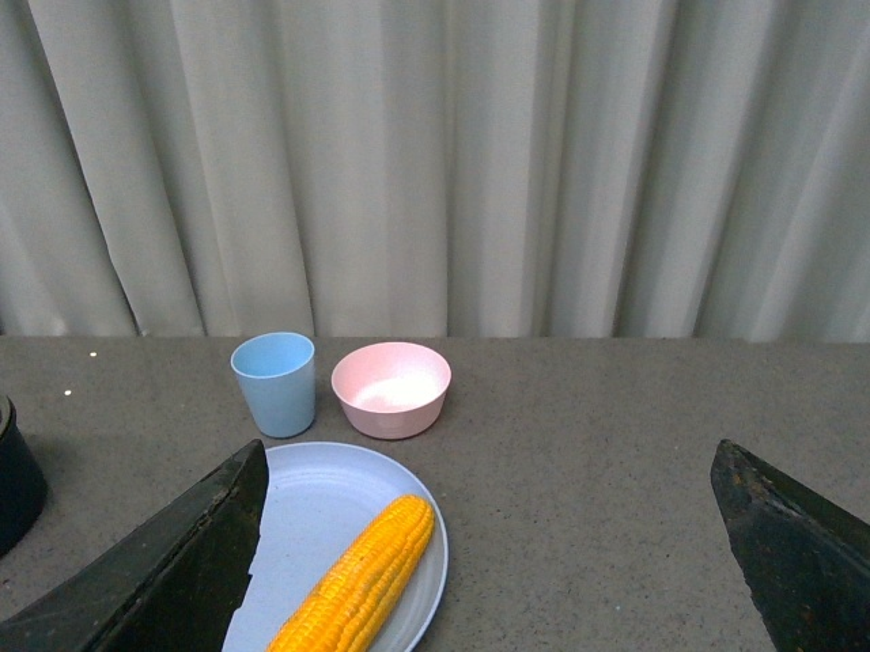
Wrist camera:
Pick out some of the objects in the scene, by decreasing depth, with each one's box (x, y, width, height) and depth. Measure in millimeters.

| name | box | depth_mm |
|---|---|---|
| gray curtain | [0, 0, 870, 341] | 609 |
| pink bowl | [332, 342, 119, 97] | 600 |
| blue cup | [231, 333, 84, 106] | 559 |
| light blue plate | [223, 443, 226, 209] | 464 |
| black cylindrical container | [0, 395, 48, 161] | 438 |
| yellow corn cob | [266, 494, 168, 158] | 329 |

